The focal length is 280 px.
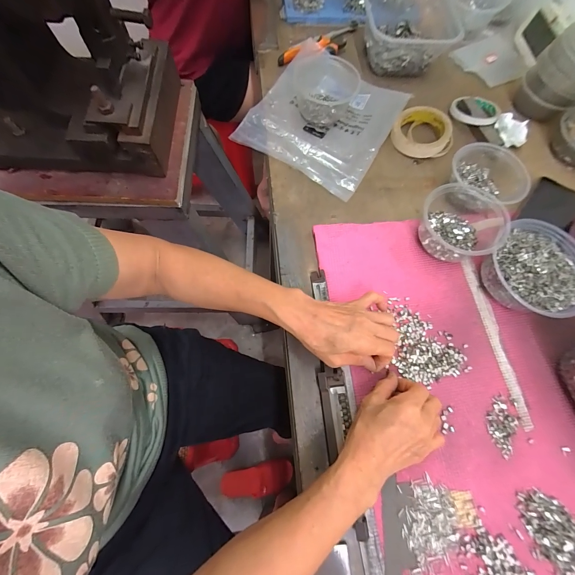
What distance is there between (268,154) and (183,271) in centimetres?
26.1

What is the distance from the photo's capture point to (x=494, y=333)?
394 mm

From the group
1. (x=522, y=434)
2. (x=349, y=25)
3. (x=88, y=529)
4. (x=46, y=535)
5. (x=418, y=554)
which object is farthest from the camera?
(x=349, y=25)

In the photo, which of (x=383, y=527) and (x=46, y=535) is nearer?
(x=46, y=535)

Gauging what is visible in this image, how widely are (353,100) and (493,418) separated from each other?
56.5cm

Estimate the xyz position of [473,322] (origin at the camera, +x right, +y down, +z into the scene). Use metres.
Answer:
(0.265, 0.050, 0.398)

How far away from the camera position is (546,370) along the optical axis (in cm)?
38.0

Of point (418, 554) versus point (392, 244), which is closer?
point (418, 554)

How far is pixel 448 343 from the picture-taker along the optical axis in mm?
383

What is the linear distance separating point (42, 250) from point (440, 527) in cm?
48.0

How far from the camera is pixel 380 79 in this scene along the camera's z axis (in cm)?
56.5

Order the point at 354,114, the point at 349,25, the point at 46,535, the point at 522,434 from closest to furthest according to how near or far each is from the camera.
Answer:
the point at 46,535, the point at 522,434, the point at 354,114, the point at 349,25

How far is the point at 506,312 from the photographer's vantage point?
1.319ft

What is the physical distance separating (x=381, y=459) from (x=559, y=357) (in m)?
0.31

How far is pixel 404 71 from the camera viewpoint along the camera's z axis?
550 millimetres

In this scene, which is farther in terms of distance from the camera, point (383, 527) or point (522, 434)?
point (522, 434)

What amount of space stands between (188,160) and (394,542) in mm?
663

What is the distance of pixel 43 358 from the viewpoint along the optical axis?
0.705ft

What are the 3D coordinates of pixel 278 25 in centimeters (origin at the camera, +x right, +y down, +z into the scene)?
(-1.9, -56.7, 60.3)

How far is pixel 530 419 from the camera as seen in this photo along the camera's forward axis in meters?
0.36

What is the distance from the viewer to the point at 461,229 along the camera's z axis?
16.57 inches

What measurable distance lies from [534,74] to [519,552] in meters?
0.73

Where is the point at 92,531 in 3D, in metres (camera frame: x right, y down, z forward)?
(-0.172, 0.215, 0.245)
